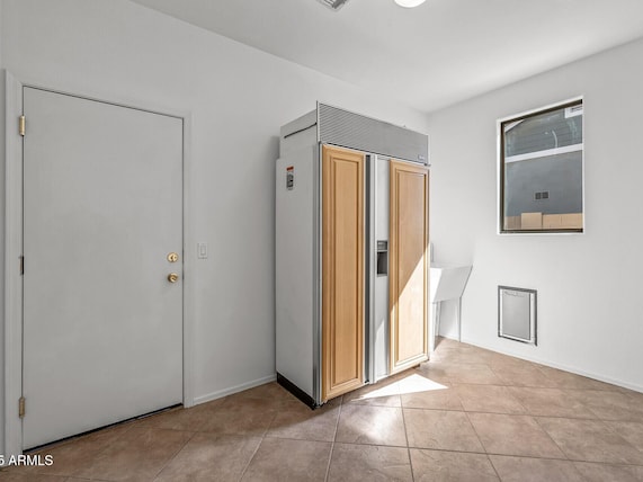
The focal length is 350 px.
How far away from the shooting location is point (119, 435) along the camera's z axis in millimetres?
2174

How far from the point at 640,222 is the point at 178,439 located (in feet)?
12.0

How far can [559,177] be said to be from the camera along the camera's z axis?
313 cm

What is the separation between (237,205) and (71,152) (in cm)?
106

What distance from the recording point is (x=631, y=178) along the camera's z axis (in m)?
2.67

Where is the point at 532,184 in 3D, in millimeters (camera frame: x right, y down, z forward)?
(2061, -556, 3330)

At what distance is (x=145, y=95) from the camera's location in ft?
7.71

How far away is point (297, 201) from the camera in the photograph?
2.58 m

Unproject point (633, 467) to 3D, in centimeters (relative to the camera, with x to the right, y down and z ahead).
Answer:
(167, 121, 180)

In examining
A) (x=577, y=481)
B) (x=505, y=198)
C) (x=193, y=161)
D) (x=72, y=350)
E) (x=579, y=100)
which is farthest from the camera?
(x=505, y=198)

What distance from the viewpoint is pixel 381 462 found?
190 centimetres

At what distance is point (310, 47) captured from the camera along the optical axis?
2.81 meters

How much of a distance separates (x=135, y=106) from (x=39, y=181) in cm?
71

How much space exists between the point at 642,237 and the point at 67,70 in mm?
4137

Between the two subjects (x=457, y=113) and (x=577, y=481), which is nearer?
(x=577, y=481)

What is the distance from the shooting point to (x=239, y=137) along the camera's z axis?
2.75 meters

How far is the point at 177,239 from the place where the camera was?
8.12ft

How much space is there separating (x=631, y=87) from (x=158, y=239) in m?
3.75

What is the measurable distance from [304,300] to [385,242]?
2.65 feet

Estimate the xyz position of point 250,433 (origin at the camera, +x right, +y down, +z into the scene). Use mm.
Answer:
(-442, 1206, 2203)

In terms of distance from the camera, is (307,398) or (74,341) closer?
(74,341)

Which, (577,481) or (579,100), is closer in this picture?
(577,481)

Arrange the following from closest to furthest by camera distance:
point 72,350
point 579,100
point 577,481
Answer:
1. point 577,481
2. point 72,350
3. point 579,100
